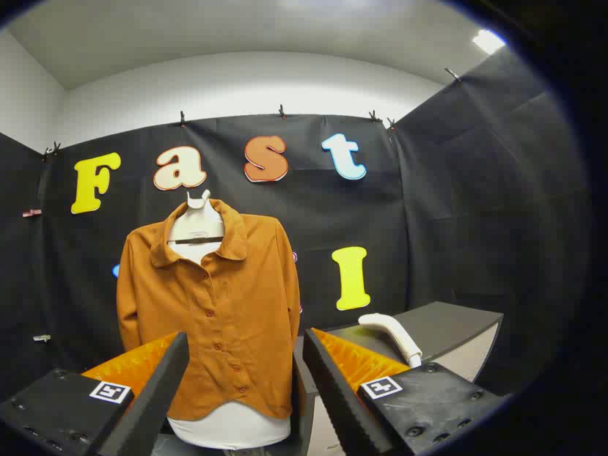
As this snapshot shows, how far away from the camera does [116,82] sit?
1.048 metres

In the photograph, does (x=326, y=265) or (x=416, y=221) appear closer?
(x=326, y=265)

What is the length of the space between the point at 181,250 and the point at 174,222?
0.085 meters

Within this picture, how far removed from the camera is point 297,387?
41.8 centimetres

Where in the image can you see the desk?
[452,325]

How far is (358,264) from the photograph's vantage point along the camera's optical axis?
42.20 inches

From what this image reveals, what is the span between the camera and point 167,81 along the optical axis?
3.756ft

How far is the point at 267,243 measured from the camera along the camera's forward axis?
1.788ft

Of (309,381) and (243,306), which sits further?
(243,306)

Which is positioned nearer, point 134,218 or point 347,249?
point 134,218

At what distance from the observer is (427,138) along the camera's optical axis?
43.26 inches

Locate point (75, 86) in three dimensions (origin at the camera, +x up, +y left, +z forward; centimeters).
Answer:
(147.4, 179.8, 94.4)

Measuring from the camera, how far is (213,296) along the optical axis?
18.74 inches

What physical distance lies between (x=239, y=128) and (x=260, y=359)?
1073mm

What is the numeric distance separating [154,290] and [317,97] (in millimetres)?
1551

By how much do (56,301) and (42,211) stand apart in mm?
517

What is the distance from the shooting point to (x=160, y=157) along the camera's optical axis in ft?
2.892

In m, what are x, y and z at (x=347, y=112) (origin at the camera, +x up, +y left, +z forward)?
(0.824, -0.317, 1.347)
